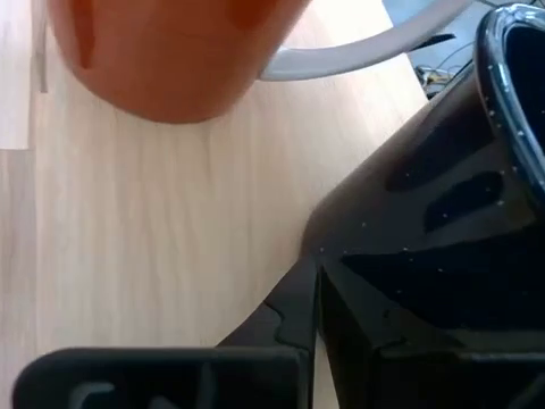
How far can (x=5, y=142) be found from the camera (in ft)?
0.855

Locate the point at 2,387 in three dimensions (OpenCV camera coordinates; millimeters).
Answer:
(-147, 100, 206)

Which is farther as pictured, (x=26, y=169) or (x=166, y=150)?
(x=166, y=150)

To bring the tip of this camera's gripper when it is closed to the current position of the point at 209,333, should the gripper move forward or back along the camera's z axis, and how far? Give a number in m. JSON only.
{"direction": "forward", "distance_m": 0.150}

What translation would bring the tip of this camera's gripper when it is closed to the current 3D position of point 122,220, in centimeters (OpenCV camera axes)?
(-12.4, -0.7, 16.3)

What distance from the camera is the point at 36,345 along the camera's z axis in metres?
0.220

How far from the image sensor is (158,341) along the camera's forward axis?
0.244 m

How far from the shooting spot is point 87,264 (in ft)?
0.819

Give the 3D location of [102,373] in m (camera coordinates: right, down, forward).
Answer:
(-0.016, 0.016, 0.036)

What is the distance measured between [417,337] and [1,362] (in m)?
0.240

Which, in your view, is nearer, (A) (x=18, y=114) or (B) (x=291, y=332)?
(B) (x=291, y=332)

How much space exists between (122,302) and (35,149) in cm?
12.6

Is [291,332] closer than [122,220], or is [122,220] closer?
[291,332]

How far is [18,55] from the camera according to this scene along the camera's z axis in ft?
0.963

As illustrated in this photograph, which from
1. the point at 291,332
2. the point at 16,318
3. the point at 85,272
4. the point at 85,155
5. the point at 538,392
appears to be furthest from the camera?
the point at 85,155

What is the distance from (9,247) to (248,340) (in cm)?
23.5

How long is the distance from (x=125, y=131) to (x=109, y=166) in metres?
0.035

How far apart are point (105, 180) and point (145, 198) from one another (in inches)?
1.24

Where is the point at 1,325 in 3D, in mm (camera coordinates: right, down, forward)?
(-156, 70, 218)

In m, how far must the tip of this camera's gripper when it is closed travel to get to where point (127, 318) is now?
0.183

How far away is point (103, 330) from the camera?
0.236m

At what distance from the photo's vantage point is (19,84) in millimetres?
283

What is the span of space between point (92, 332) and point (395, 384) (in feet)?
0.750

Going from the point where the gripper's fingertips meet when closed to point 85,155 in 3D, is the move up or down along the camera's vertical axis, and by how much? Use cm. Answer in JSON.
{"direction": "up", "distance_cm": 5.6}

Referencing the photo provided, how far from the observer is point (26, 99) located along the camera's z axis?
28.1cm

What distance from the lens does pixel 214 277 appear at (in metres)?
0.277

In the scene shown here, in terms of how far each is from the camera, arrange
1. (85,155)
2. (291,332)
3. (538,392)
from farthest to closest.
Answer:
(85,155) > (291,332) > (538,392)
